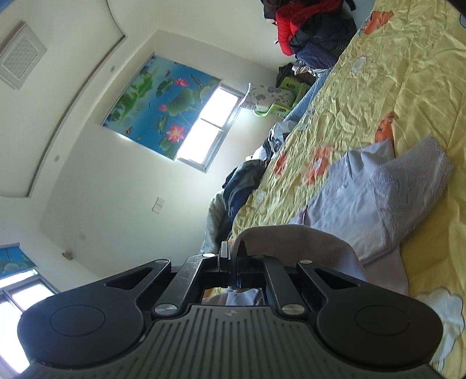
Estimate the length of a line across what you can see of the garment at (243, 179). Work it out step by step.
Physical size ≈ 28.4 cm
Opposite edges: (225, 205), (258, 159)
Size in pixels = √((258 - 225)² + (205 - 159)²) = 57 px
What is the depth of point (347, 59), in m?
0.461
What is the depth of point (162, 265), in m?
0.078
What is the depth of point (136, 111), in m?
2.416
